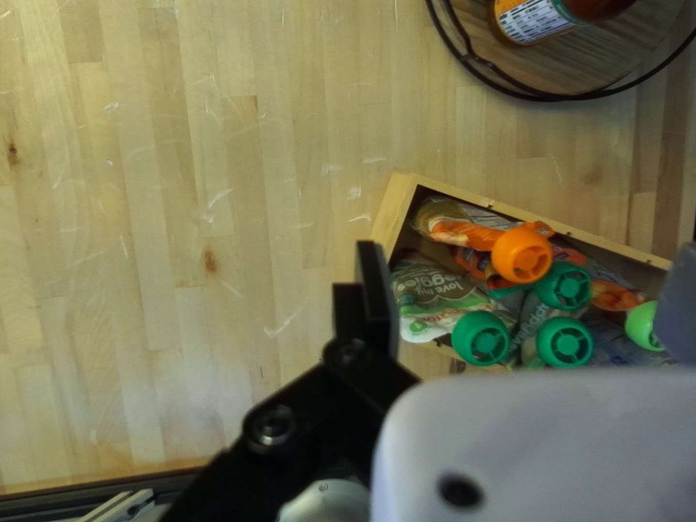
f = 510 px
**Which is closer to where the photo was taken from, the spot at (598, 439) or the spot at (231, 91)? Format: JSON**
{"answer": "spot at (598, 439)"}

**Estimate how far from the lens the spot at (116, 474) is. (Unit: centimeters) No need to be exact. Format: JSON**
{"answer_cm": 46}

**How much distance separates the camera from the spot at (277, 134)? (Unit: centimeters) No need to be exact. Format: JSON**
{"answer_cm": 42}

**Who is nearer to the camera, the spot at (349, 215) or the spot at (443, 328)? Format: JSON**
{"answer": "spot at (443, 328)"}

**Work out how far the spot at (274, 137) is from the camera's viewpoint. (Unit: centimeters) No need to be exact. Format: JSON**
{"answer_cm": 42}

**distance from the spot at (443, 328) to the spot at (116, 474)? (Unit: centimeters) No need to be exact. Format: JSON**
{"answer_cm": 34}

